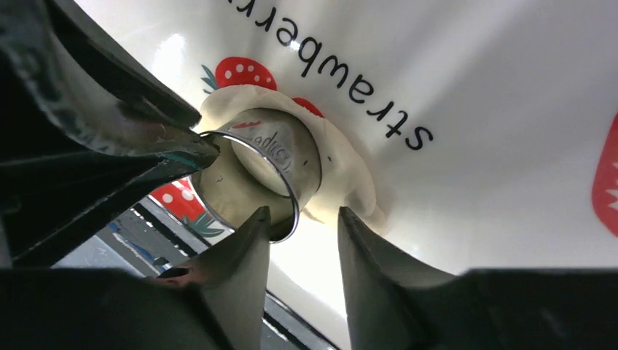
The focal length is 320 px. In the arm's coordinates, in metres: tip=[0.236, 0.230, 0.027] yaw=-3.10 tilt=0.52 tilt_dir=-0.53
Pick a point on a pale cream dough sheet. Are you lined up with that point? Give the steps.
Pale cream dough sheet: at (346, 189)
Going straight down, the gripper lands at: (304, 212)
Offset right in the picture ≈ 0.017 m
Offset up in the picture ≈ 0.012 m
Picture right, in the arm's axes = (cos(yaw), sin(yaw)) = (cos(-3.10), sin(-3.10)) = (-0.999, -0.042)
Picture up, in the arm's axes = (-sin(yaw), cos(yaw)) = (0.042, -0.999)
Move = offset right × picture right + offset up × picture up = 0.017 × (-0.999, -0.042) + 0.012 × (0.042, -0.999) = (-0.016, -0.013) m
Goal = tip + move = (0.236, 0.230) + (-0.016, -0.013) = (0.220, 0.217) m
Distance to move = √((-0.016)² + (-0.013)²) = 0.021 m
Lined up (within 0.02 m)? 0.021 ≥ 0.02, so no
